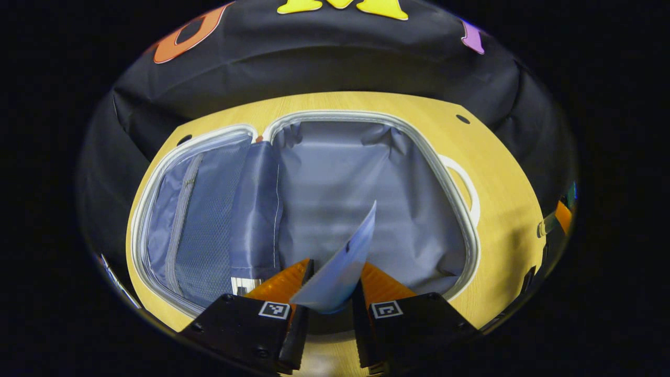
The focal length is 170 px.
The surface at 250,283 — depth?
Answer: About 0.105 m
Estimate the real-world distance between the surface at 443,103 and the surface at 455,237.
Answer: About 0.571 m
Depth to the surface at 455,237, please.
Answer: About 0.143 m
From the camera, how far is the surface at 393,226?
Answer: About 0.191 m
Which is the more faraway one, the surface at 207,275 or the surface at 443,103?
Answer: The surface at 443,103
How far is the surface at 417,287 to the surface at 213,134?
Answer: About 0.383 m
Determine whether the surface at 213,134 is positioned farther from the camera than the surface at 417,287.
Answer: Yes
